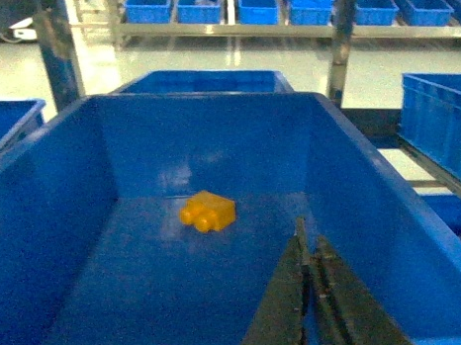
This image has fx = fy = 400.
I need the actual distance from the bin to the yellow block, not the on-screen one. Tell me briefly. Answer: The yellow block lies at a distance from the bin of about 154 mm.
